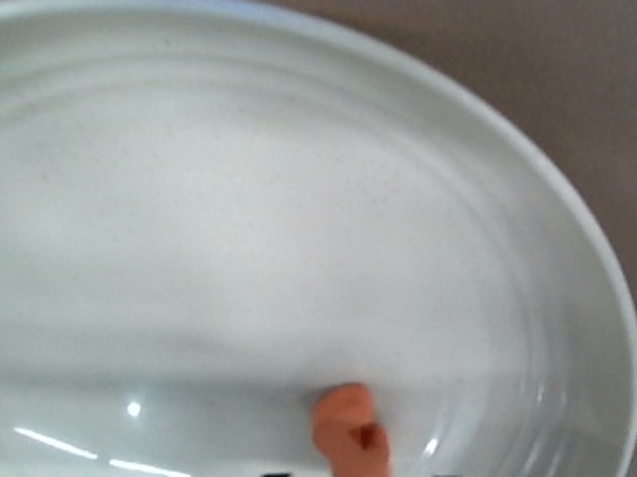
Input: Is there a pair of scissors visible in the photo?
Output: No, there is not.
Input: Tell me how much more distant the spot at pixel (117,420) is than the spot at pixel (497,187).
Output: 4.2 cm
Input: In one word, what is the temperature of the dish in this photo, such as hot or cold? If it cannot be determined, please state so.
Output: Unknown
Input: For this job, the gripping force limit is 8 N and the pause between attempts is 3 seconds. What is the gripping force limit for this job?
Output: The gripping force limit is 8 N.
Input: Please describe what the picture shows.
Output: The picture shows a pale, glossy, round-edged dish on a brown surface, with a small orange object inside it near the bottom of the view.
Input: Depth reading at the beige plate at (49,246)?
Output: 15.7 cm
